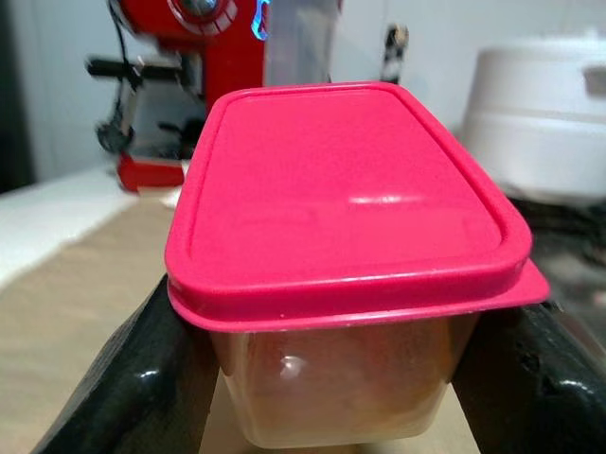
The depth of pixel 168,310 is 7 cm.
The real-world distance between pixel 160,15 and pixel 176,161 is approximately 16 cm.
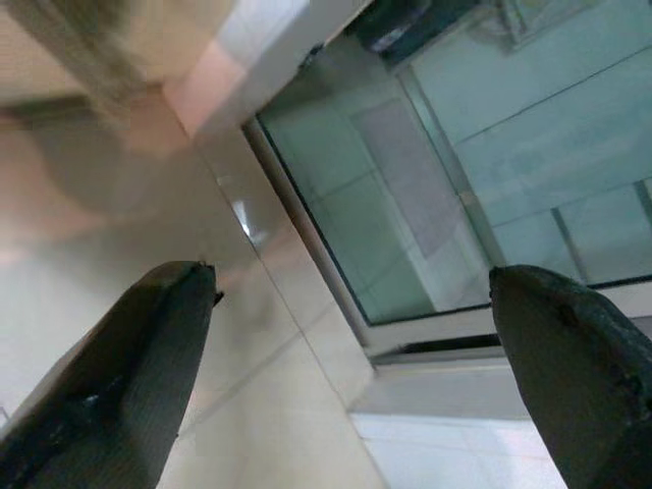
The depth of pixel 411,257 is 91 cm.
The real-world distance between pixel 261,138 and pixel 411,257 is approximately 43 cm.
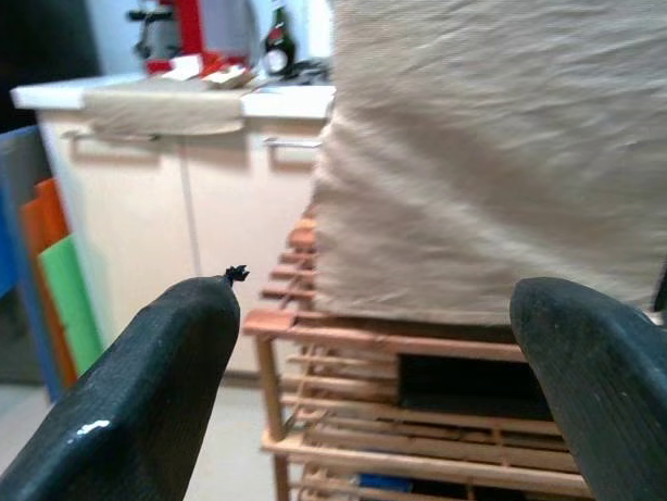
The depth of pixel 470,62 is 34 cm.
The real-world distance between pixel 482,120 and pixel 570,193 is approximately 10 cm.
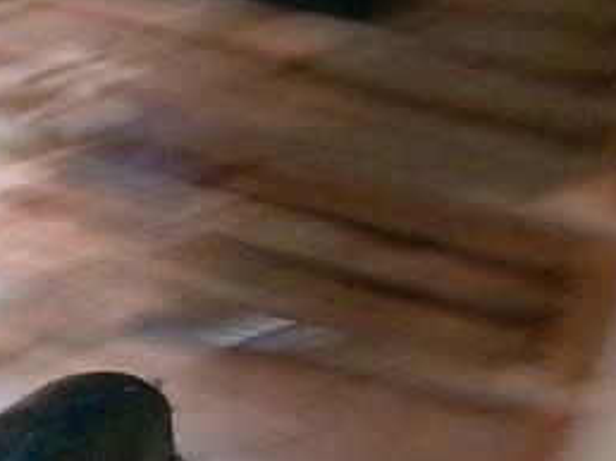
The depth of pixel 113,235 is 86 cm.
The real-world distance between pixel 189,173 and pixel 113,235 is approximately 9 cm.
